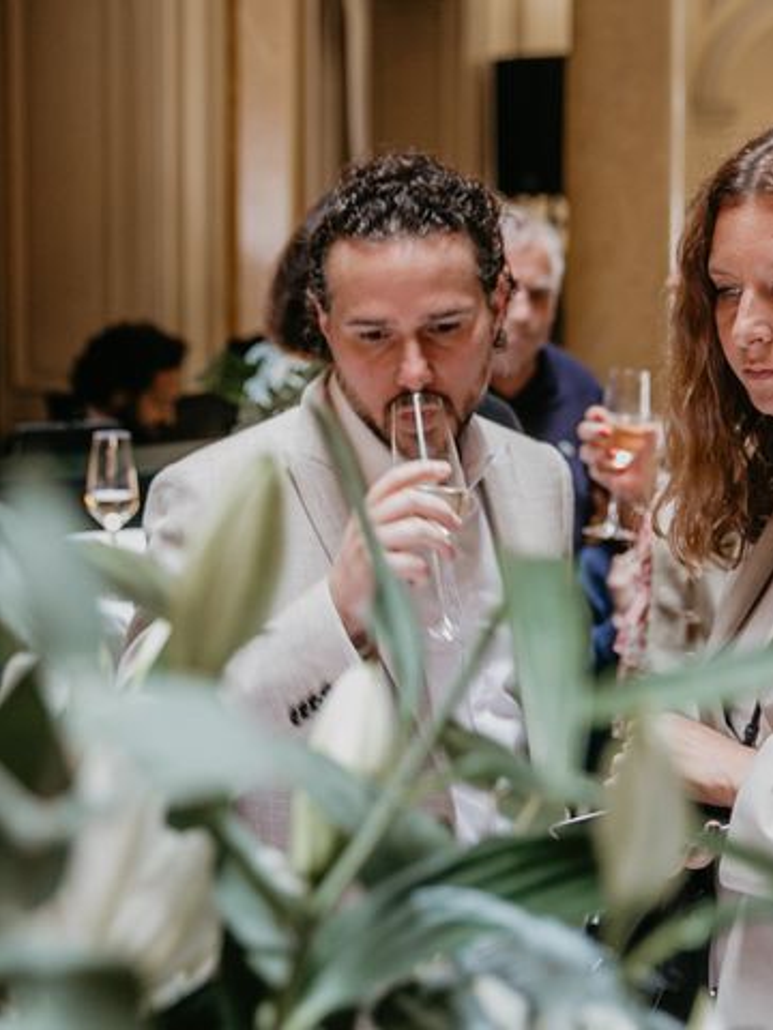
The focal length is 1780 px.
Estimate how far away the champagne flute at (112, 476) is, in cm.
330.1
